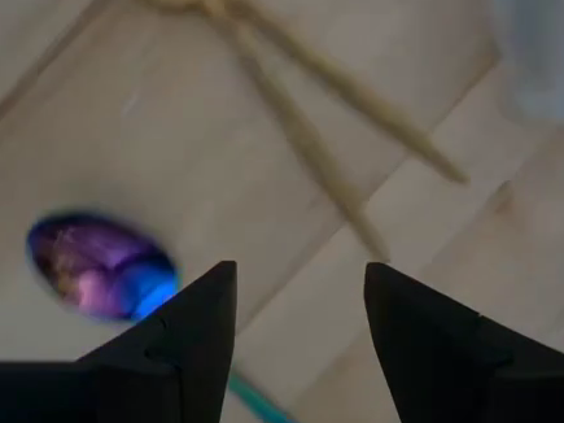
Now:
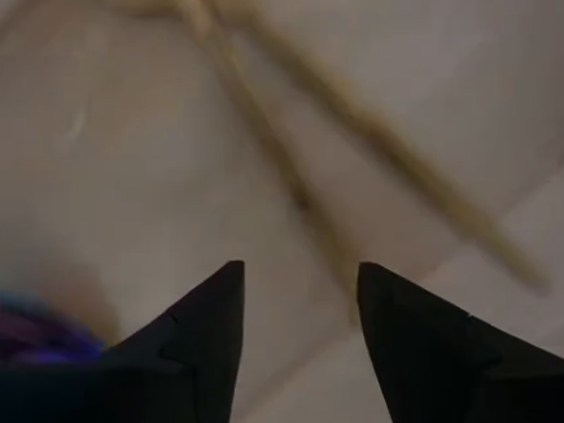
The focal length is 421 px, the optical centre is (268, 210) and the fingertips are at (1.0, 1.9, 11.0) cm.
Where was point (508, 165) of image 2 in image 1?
[432, 98]
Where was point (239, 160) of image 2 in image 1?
[252, 112]
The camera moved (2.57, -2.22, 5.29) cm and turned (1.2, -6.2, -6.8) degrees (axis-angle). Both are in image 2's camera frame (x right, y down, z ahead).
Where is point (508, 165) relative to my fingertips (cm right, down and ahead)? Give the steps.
In image 1: (432, 98)
Lens distortion: small
Without the rotation = (432, 98) rotated by (-1.2, 6.2, 6.8) degrees = (498, 126)
Shift in y = 126 - 165 = -39 px
Pixels from centre = 126 - 210 = -84 px
Depth = (focal length × move down - pixels from centre × move ahead) / shift = (421 × (-2.22) - (-84) × 5.29) / (-39) = (-934.62 - (-444.36)) / (-39) = -490.26 / (-39) = 12.6 cm
Right of the camera = (x - centre x) × depth / focal length = (508 - 268) × 12.6 / 421 = 7.2 cm
Down from the camera = (y - centre y) × depth / focal length = (165 - 210) × 12.6 / 421 = -1.3 cm
Offset = (right, down, depth) - fingertips = (7.2, -1.3, 12.6) - (1.0, 1.9, 11.0) = (6.2, -3.2, 1.6) cm
Is that point where the fingertips would close? no
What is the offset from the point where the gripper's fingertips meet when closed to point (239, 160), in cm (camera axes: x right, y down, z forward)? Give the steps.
In image 1: (252, 112)
Lens distortion: small
Without the rotation = (252, 112) rotated by (-1.2, 6.2, 6.8) degrees = (309, 122)
Shift in x = 309 - 239 = 70 px
Pixels from centre = 309 - 268 = 41 px
Depth = (focal length × move right - pixels from centre × move ahead) / shift = (421 × 2.57 - 41 × 5.29) / 70 = (1081.97 - 216.89) / 70 = 865.08 / 70 = 12.4 cm
Right of the camera = (x - centre x) × depth / focal length = (239 - 268) × 12.4 / 421 = -0.9 cm
Down from the camera = (y - centre y) × depth / focal length = (160 - 210) × 12.4 / 421 = -1.5 cm
Offset = (right, down, depth) - fingertips = (-0.9, -1.5, 12.4) - (1.0, 1.9, 11.0) = (-1.9, -3.4, 1.4) cm
Is that point where the fingertips would close? no
